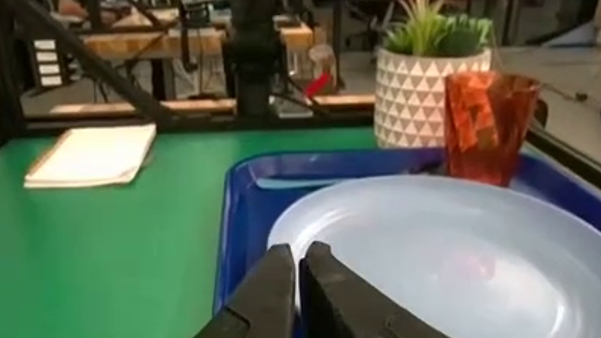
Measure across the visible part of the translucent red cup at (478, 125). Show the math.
True size ≈ 7.4 cm
Edges: (446, 120), (525, 133)
Apparent size = √((525 - 446)² + (133 - 120)²) = 80 px
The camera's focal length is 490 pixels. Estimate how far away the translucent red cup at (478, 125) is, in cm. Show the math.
Distance from the camera = focal length · true size / apparent size = 490 · 7.4 / 80 = 45.3 cm
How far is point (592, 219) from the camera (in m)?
0.441
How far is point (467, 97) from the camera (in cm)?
48.0
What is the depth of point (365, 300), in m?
0.076
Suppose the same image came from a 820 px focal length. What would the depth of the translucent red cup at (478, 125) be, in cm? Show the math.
Distance from the camera = focal length · true size / apparent size = 820 · 7.4 / 80 = 75.8 cm
